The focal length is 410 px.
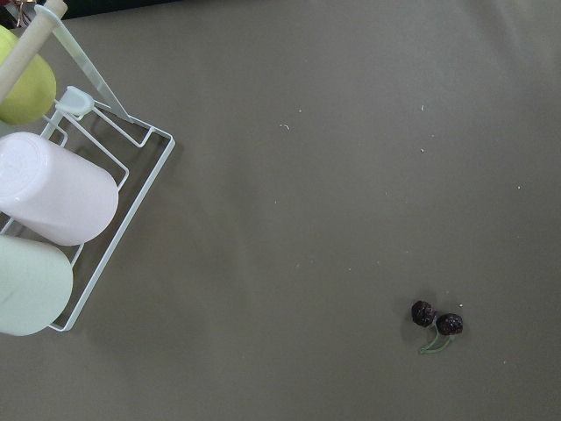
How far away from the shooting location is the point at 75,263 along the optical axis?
0.43 metres

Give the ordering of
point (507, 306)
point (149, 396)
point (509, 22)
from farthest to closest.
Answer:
point (509, 22), point (507, 306), point (149, 396)

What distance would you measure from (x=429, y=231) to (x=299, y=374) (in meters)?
0.21

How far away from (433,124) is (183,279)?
336 mm

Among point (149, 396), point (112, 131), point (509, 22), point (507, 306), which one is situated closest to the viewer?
point (149, 396)

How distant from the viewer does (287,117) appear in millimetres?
477

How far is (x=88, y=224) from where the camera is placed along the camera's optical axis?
13.25 inches

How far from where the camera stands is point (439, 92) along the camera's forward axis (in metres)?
0.49

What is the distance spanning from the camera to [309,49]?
0.50 metres

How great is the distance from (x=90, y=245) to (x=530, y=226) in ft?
1.58

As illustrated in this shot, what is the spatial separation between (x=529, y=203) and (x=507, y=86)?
0.15m

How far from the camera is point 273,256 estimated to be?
17.20 inches

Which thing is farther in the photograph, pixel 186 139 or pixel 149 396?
pixel 186 139

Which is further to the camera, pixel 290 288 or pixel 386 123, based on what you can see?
pixel 386 123

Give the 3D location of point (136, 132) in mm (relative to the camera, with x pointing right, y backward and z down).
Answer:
(-165, -465, -91)

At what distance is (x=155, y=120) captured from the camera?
46.9cm

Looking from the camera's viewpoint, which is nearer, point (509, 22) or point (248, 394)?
point (248, 394)

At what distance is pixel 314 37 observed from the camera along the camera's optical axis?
1.658ft

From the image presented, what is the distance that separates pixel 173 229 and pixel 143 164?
0.08 metres

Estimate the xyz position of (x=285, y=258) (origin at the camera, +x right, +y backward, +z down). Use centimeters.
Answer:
(0.5, -43.7, 4.9)

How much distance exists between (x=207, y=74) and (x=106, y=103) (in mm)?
121

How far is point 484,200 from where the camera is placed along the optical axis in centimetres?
46.3

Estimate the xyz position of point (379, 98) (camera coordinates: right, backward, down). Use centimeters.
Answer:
(11.7, -48.8, -13.7)
